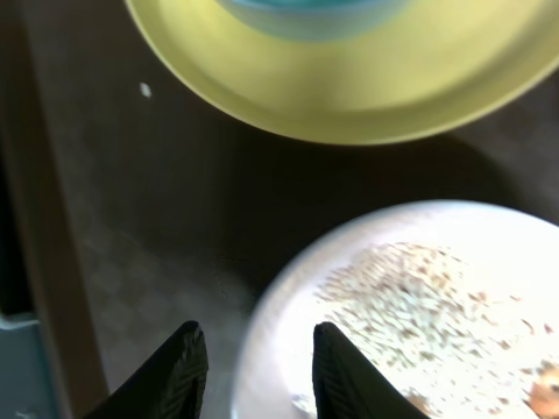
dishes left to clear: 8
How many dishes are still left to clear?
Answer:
8 dishes
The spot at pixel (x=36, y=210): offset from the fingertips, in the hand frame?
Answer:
Left 9.4cm, up 0.0cm, forward 7.6cm
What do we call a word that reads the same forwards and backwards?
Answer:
A palindrome
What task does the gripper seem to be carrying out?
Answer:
It seems to be reaching for the dish at the lower right.
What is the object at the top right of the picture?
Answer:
A yellow plate
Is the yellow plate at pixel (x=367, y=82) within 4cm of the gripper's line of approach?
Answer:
No
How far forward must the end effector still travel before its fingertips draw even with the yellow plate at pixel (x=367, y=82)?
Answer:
8.0cm
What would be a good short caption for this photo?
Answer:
Gripper above dishes on a dark surface
